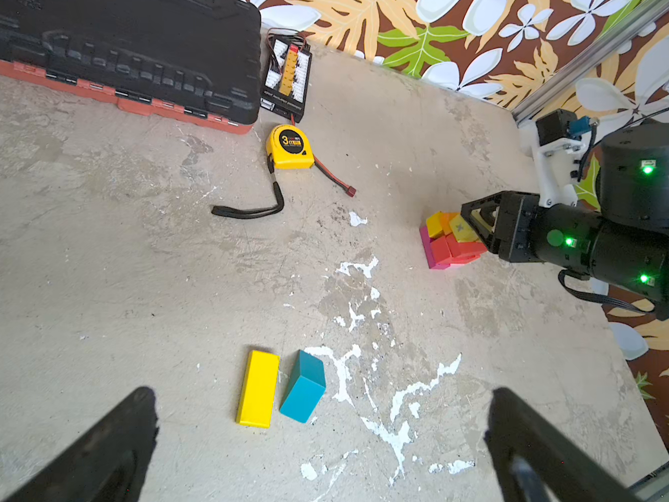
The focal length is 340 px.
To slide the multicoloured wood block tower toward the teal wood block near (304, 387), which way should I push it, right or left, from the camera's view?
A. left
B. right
A
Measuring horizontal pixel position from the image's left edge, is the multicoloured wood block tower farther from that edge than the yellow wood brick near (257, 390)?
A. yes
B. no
A
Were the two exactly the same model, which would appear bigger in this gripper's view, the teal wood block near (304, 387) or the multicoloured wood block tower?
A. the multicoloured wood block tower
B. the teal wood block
B
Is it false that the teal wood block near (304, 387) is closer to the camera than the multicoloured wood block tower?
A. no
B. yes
A
